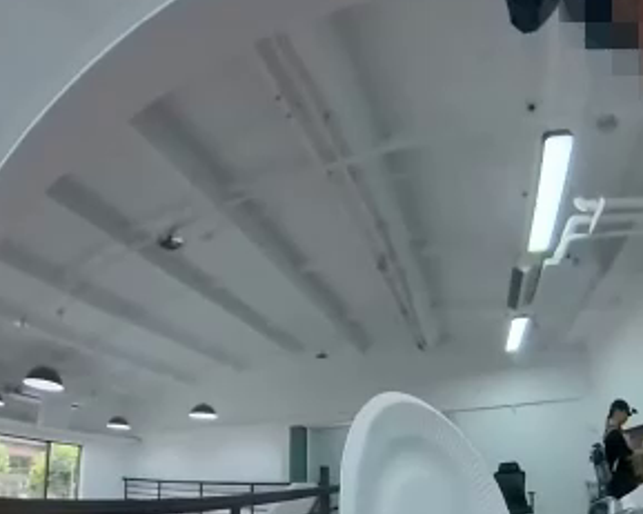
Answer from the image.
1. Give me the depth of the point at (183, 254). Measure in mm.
Approximately 4518 mm.
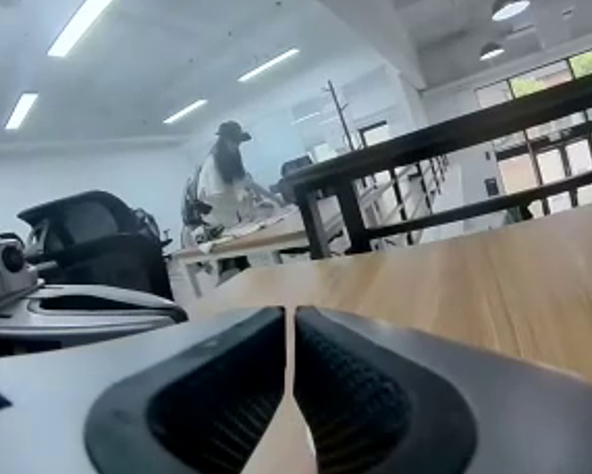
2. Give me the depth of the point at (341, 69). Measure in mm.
Approximately 5277 mm.
